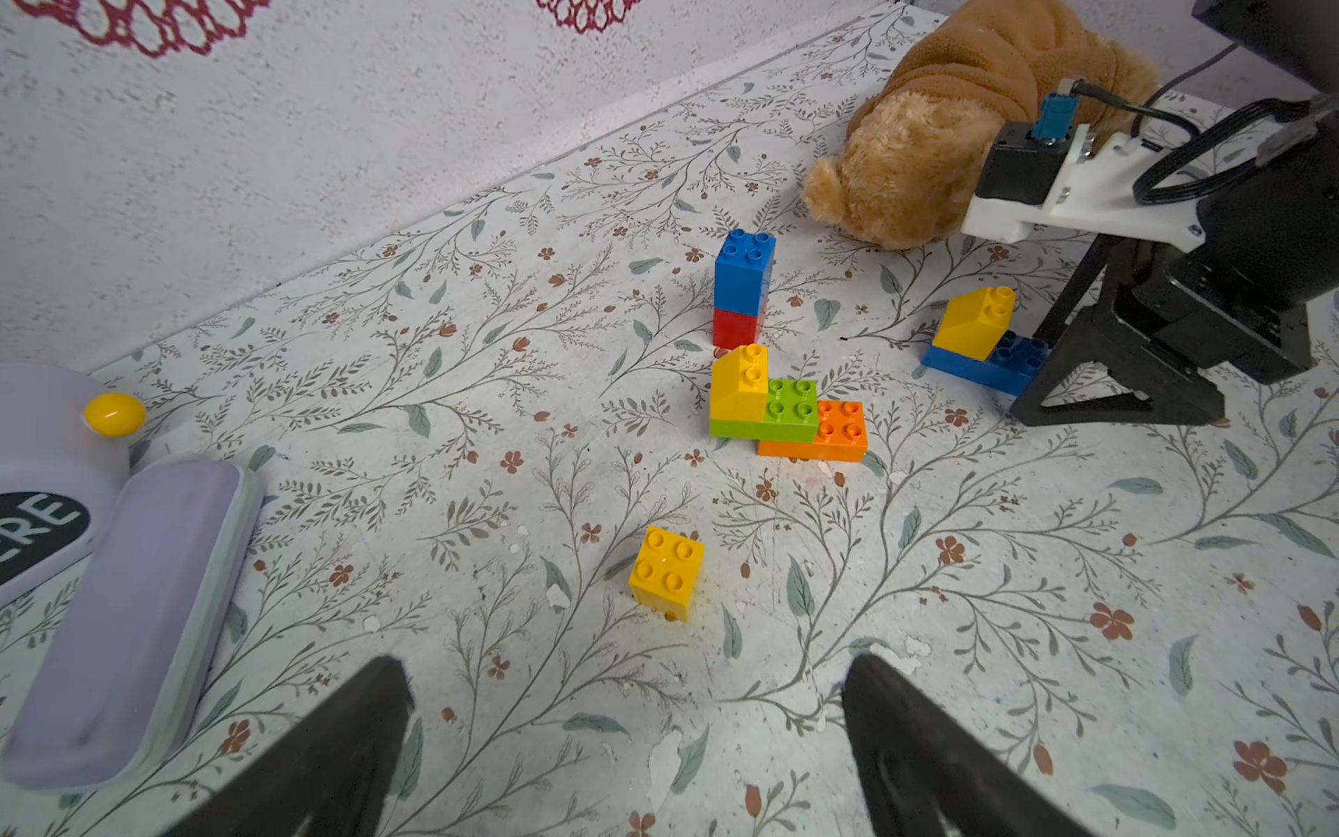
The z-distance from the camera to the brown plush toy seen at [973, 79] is 12.8 inches.
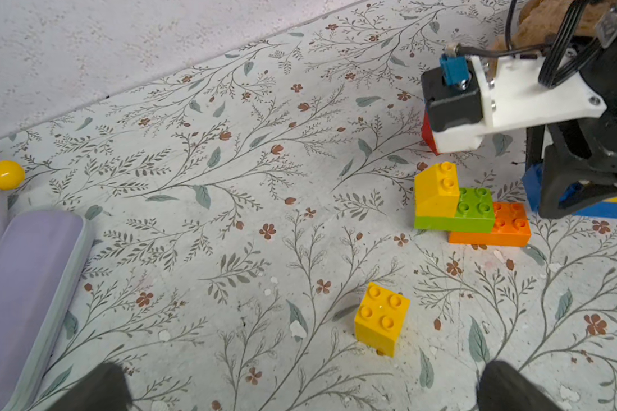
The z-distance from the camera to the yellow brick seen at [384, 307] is 10.8 inches.
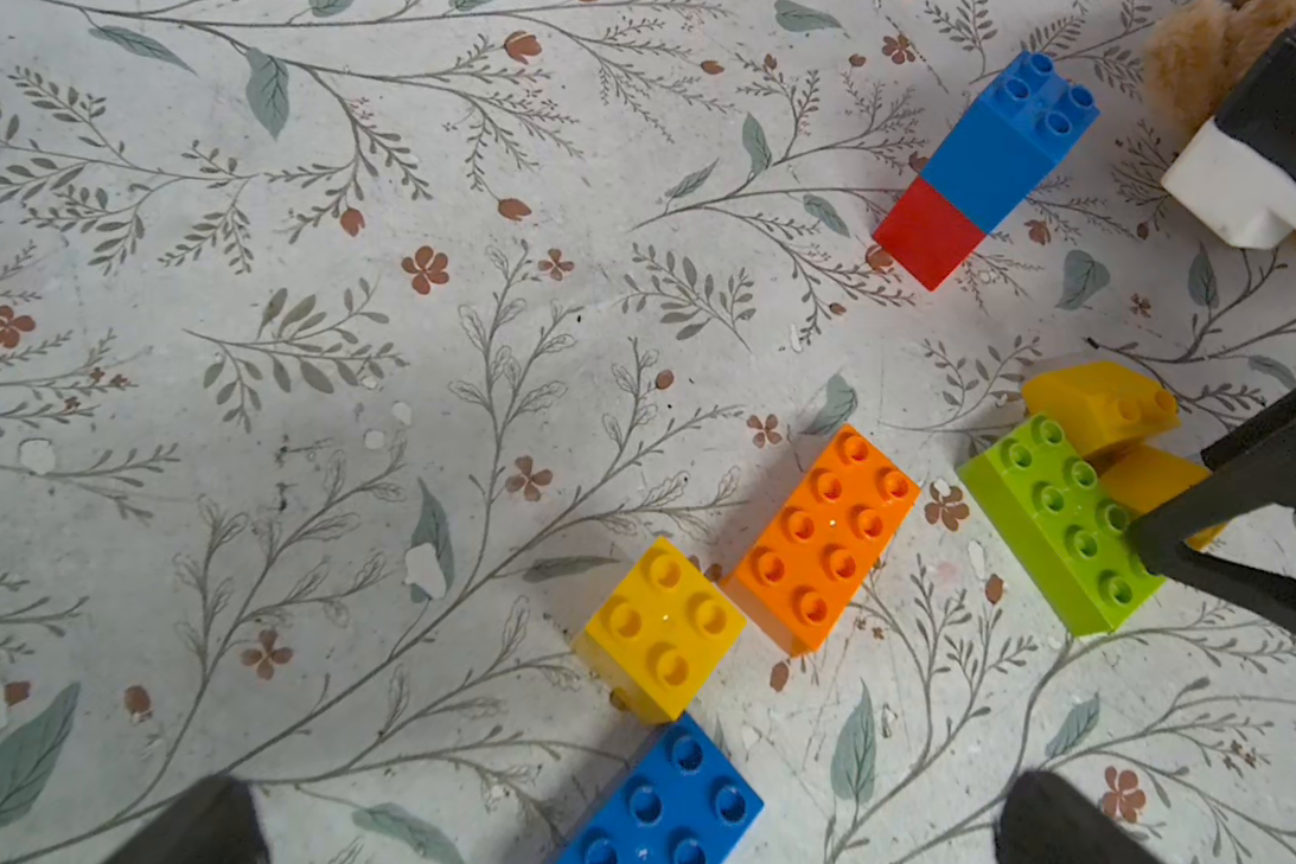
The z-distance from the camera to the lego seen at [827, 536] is 9.5 inches.
